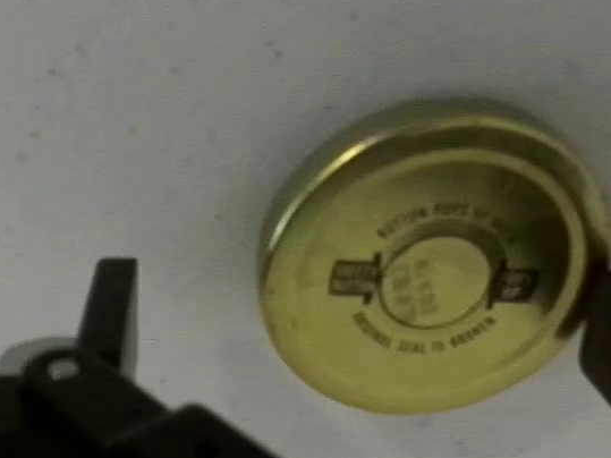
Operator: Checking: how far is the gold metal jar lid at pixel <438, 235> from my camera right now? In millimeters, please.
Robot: ~156 millimeters.
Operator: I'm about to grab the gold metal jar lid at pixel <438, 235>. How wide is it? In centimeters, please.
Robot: ~6.6 centimeters.
